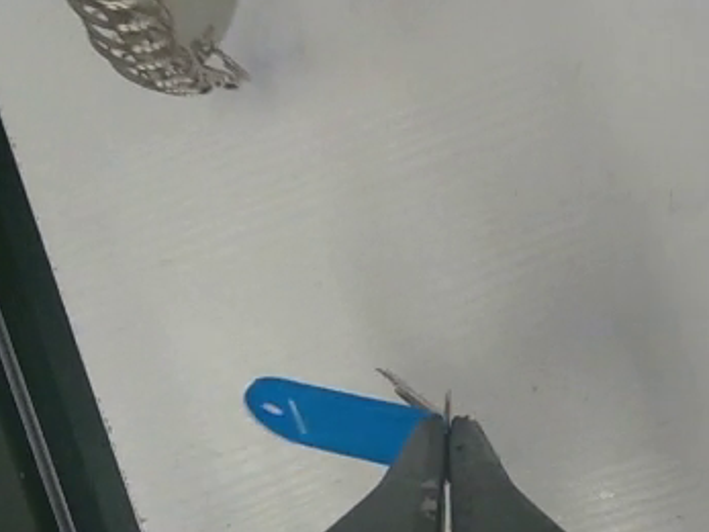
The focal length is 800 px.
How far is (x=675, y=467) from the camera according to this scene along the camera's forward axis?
263 millimetres

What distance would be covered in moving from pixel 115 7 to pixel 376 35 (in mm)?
112

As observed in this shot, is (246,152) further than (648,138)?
Yes

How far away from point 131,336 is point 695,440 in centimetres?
21.0

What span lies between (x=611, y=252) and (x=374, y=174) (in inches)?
3.51

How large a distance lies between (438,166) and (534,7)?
0.065 metres

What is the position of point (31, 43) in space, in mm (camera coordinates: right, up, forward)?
(-121, 83, 328)

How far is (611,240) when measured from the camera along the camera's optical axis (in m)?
0.274

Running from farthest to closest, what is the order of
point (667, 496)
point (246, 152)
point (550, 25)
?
point (246, 152)
point (550, 25)
point (667, 496)

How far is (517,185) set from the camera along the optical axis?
0.927 ft

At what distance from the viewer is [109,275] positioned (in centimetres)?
31.4

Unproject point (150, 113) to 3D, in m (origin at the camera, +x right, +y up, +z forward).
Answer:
(-0.075, 0.056, 0.315)

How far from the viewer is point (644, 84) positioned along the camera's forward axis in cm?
27.5

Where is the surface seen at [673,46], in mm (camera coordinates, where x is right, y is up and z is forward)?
(111, 77, 274)

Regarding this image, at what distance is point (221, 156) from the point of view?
308 mm

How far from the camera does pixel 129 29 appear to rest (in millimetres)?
220

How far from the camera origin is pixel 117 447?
309 millimetres

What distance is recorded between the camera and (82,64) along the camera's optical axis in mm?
323

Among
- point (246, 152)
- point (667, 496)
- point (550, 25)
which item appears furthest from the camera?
point (246, 152)

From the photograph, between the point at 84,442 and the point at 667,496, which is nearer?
the point at 667,496

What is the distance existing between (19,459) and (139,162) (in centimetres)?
12.3

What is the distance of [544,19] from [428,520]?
23.3 centimetres
